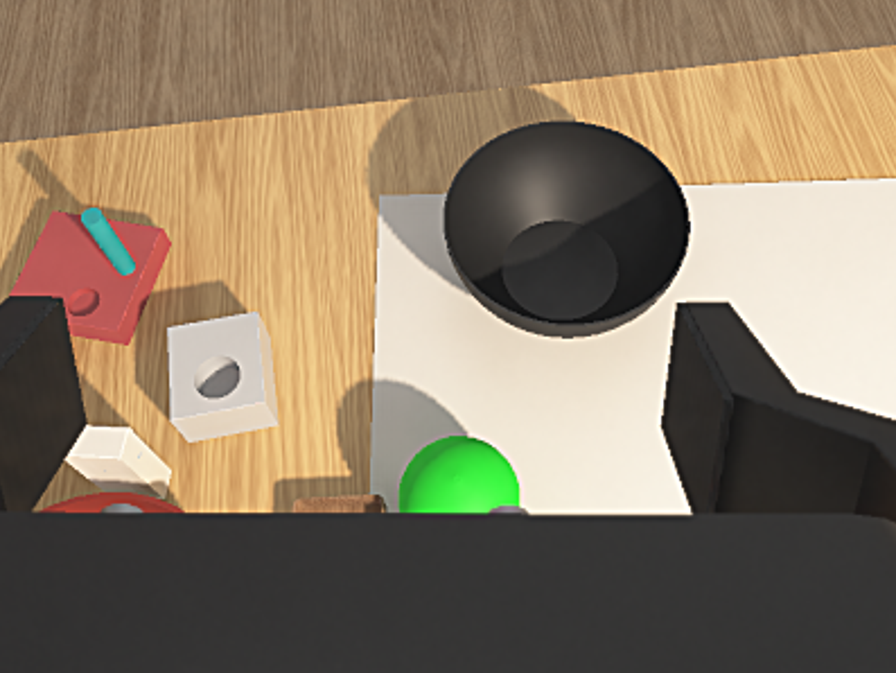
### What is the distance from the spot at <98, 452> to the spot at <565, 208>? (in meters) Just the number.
0.327

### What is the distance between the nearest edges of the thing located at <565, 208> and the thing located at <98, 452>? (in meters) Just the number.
0.199

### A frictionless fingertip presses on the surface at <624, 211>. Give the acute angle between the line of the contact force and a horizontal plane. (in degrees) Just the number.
40

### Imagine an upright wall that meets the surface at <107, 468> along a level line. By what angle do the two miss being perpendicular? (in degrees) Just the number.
89

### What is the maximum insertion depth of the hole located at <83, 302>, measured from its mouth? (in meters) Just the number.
0.006

